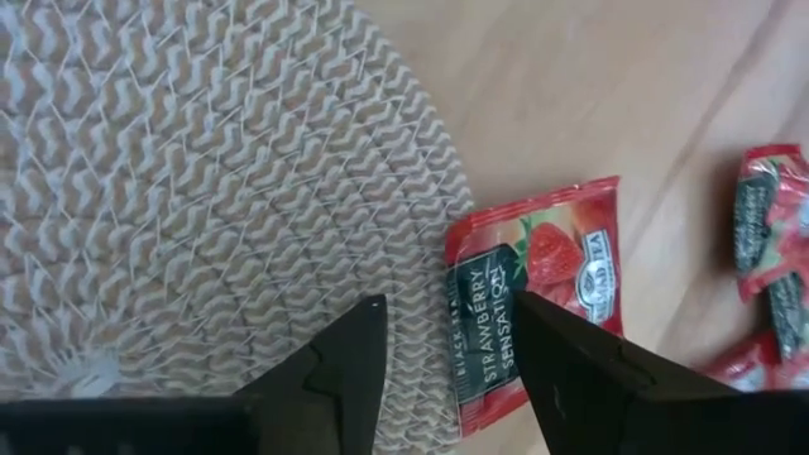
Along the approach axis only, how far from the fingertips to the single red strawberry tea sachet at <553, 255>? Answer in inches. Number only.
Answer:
0.8
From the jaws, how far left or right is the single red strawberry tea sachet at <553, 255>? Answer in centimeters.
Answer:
3.4 right
